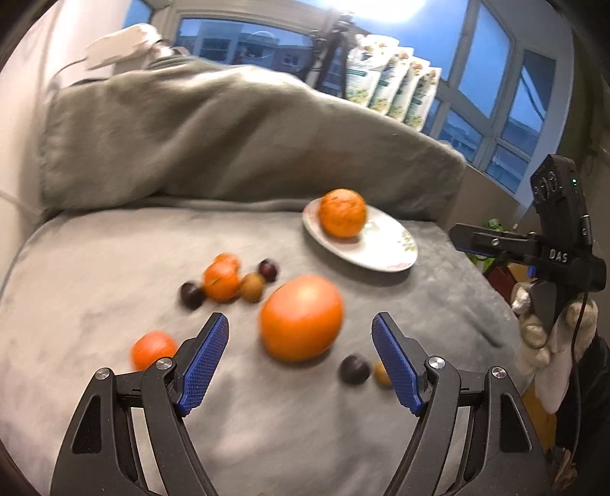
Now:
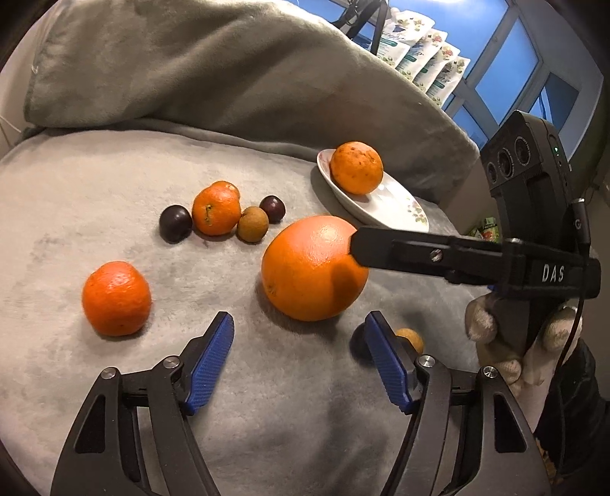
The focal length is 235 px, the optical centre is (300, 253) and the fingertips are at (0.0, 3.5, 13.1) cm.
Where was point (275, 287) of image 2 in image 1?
[273, 333]
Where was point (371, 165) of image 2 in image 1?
[353, 210]
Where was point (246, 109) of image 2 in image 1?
[236, 177]
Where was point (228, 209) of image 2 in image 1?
[230, 280]
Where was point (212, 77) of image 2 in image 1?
[200, 155]
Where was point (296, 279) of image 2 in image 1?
[288, 325]
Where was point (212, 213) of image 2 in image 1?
[219, 284]
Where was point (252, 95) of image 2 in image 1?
[239, 164]
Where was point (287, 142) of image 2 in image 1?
[279, 198]
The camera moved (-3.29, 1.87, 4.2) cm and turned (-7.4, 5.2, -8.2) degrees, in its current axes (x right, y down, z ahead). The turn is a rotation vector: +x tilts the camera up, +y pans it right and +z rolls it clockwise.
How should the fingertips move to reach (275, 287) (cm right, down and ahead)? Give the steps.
Match in image 1: (273, 333)
Lens distortion: too large to triangulate
Depth ≈ 12.7 cm
Right of the camera = (x − centre x) × depth / focal length = (275 − 300) × 12.7 / 235 = -1.4 cm
Down from the camera = (y − centre y) × depth / focal length = (287 − 253) × 12.7 / 235 = 1.8 cm
From the fingertips = (right, down, depth) − fingertips = (-1.4, 1.8, 12.7) − (0.0, 3.5, 13.1) = (-1.4, -1.7, -0.4) cm
Between the fingers? maybe
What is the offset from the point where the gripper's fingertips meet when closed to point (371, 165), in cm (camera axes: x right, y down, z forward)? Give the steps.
Match in image 1: (353, 210)
Lens distortion: too large to triangulate
Depth ≈ 26.7 cm
Right of the camera ≈ 8.7 cm
Down from the camera ≈ -11.0 cm
From the fingertips = (right, down, depth) − fingertips = (8.7, -11.0, 26.7) − (0.0, 3.5, 13.1) = (8.7, -14.5, 13.6) cm
Between the fingers? no
